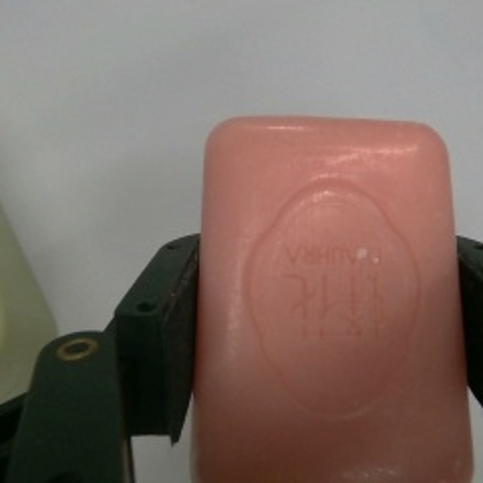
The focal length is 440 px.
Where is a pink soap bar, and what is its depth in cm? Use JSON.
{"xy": [331, 401], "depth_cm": 6.9}
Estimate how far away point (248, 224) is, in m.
0.074
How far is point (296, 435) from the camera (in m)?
0.069
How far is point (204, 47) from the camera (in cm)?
19.0
